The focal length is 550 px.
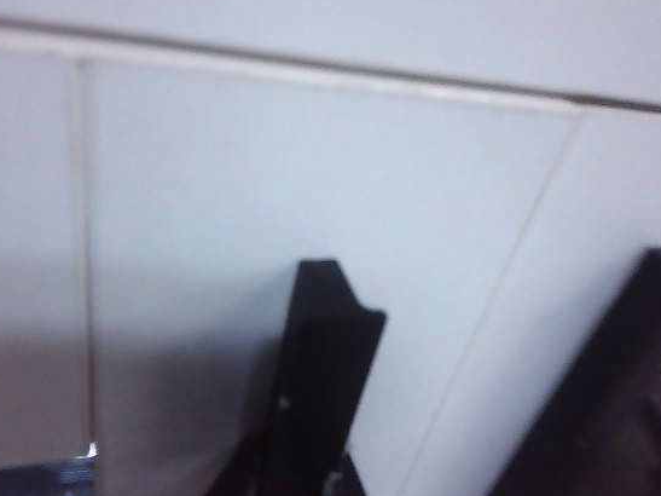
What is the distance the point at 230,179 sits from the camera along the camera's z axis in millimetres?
79

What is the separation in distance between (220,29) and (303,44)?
11mm

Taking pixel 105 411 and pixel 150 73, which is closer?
pixel 150 73

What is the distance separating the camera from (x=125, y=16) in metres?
0.064

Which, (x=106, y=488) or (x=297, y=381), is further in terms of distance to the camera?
(x=106, y=488)

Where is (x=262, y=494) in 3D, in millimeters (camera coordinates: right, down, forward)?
(-11, 40, 90)

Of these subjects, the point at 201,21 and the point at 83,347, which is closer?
the point at 201,21

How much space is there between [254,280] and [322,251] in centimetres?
1.2

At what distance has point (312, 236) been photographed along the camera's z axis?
89mm

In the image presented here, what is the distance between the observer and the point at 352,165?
0.082 metres

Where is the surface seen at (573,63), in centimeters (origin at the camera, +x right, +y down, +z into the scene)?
(3.8, -2.9, 8.5)

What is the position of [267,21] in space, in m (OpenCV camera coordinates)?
(-0.008, -0.028, 0.069)

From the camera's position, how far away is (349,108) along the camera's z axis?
0.077 metres

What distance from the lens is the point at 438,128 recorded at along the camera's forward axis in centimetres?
8.4

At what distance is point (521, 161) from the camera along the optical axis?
0.305 ft

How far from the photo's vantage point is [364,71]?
0.248ft

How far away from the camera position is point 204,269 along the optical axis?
0.289ft

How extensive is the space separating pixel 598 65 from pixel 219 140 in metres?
0.062

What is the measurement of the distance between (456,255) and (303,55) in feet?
0.154

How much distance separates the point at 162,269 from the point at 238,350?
2.1 cm

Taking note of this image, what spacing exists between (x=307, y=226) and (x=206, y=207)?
0.016m
